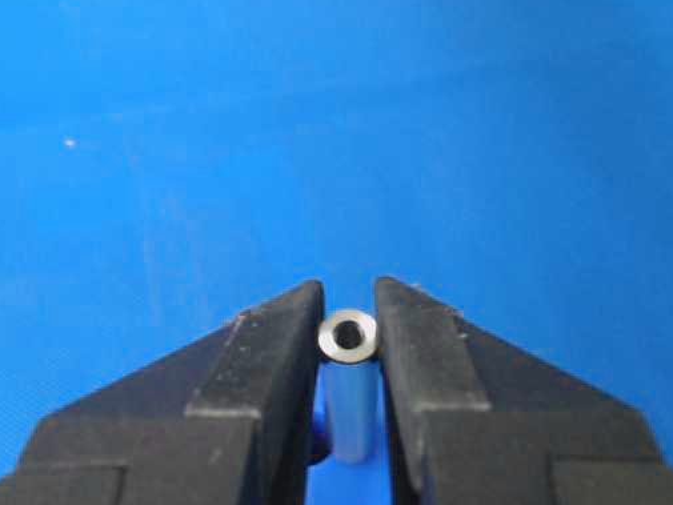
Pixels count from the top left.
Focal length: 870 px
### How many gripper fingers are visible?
There are two gripper fingers.

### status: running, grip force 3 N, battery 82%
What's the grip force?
3 N

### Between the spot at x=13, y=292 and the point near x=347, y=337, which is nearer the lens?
point near x=347, y=337

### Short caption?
Shiny cylinder between gripper fingers

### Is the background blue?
Yes, it's blue.

